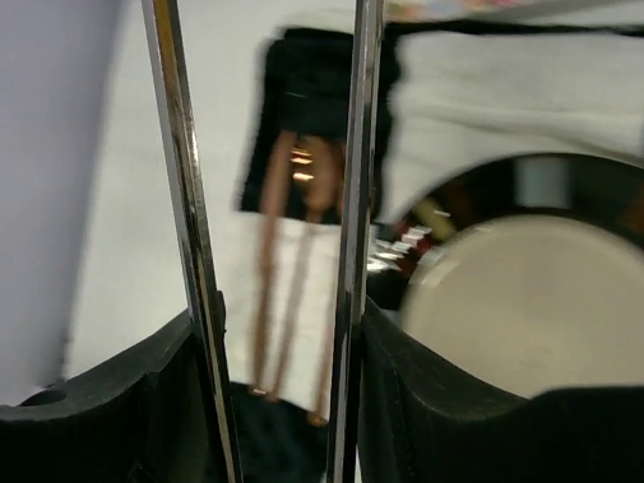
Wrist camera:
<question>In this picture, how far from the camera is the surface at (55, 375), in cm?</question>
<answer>Approximately 70.5 cm.</answer>
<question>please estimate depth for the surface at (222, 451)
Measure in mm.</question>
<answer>Approximately 114 mm.</answer>
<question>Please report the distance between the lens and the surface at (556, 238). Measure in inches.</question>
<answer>Approximately 10.6 in.</answer>
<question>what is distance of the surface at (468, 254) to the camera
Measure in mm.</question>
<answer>Approximately 301 mm.</answer>
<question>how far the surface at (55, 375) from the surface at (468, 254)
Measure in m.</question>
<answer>Approximately 0.646 m.</answer>
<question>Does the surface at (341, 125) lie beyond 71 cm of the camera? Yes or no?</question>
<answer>No.</answer>
